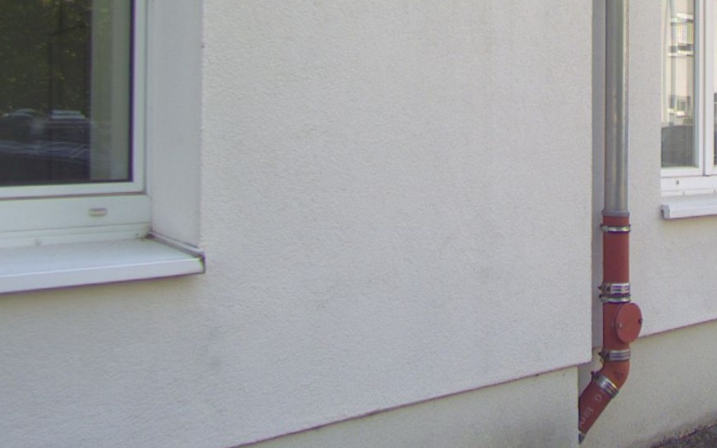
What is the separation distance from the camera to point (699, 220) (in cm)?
399

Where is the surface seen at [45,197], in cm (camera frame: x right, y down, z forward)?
(-90, -9, 279)

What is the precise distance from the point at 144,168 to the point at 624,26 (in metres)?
1.92

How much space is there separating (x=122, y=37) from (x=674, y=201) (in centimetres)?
267

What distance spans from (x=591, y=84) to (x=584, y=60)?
11 cm

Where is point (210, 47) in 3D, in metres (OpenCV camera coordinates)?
(-0.41, -0.48, 2.54)

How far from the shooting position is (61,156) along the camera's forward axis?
2.79 metres

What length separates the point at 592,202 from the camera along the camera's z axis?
3580mm

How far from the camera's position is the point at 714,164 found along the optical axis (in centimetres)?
466

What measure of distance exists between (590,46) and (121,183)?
1.78 metres

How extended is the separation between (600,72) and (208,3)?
177cm

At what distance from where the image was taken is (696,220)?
3.97m

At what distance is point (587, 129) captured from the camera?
3.58 m

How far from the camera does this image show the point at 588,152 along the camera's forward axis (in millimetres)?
3398

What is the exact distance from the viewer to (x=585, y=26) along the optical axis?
3.33 metres

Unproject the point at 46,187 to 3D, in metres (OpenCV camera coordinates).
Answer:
(-0.89, -0.12, 2.79)

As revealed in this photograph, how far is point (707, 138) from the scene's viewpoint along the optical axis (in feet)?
15.1

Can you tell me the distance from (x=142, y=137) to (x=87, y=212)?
28cm
